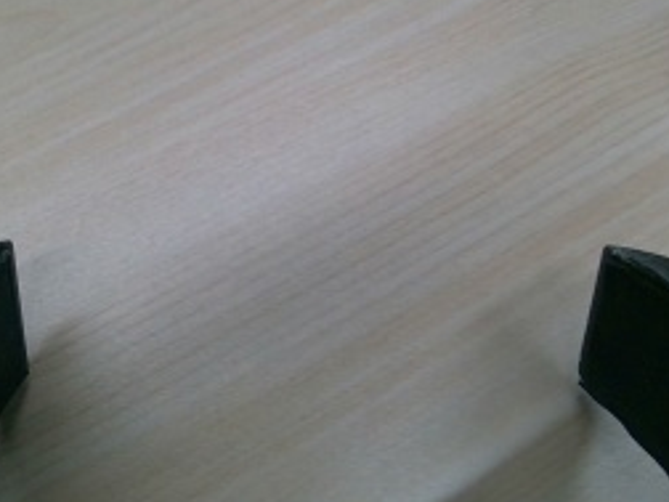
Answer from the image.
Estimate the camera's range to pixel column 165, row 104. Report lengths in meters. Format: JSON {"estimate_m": 0.119}
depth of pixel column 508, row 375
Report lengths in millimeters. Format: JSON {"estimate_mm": 104}
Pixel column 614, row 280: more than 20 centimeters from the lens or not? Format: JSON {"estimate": false}
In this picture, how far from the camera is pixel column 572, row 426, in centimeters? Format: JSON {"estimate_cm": 10.2}
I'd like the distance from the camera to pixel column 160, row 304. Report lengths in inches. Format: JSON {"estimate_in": 3.9}
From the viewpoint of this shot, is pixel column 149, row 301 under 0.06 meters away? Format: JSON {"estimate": false}
